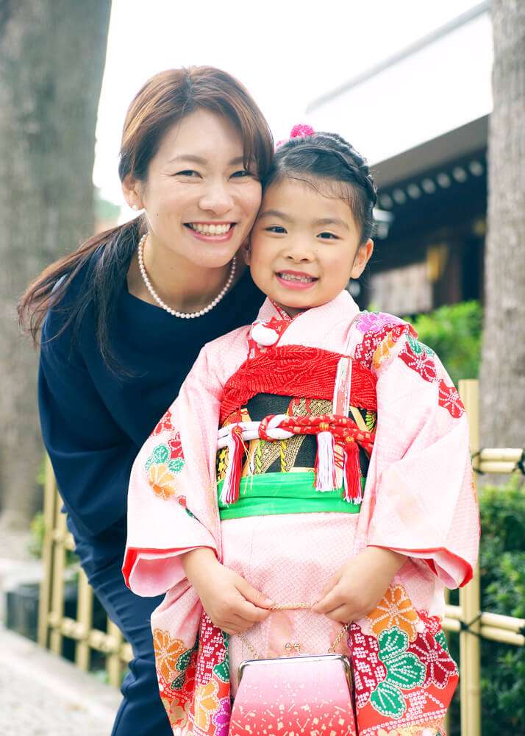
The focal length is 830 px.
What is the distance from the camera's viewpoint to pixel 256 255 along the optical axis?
6.72 ft

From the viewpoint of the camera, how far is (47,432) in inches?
108

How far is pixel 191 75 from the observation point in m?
2.17

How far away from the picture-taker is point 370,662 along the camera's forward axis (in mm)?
1712

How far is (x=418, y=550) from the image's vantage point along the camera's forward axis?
5.54 ft

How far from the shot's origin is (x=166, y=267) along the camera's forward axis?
243 centimetres

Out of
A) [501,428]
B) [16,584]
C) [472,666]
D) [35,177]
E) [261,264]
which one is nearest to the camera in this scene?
[261,264]

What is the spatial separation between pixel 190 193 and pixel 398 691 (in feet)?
4.15

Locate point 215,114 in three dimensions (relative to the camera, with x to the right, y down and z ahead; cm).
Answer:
(-12, -65, 212)

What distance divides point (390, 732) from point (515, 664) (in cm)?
112

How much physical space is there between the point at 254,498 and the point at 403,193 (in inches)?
324

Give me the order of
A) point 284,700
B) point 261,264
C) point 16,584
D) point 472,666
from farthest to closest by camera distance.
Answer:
point 16,584
point 472,666
point 261,264
point 284,700

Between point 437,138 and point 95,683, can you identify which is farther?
point 437,138

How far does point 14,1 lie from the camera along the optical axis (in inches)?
271

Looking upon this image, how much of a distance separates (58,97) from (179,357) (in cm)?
518

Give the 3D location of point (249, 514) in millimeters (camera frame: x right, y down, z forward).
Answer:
(-28, 319, 1807)

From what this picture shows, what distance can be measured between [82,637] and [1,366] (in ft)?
11.1

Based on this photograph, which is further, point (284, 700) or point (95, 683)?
point (95, 683)

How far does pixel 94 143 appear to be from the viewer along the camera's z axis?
7.17m

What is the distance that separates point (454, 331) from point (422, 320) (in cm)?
28

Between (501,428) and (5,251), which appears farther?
(5,251)

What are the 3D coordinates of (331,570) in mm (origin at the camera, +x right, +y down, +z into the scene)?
(146, 425, 1738)

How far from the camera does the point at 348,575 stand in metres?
1.68
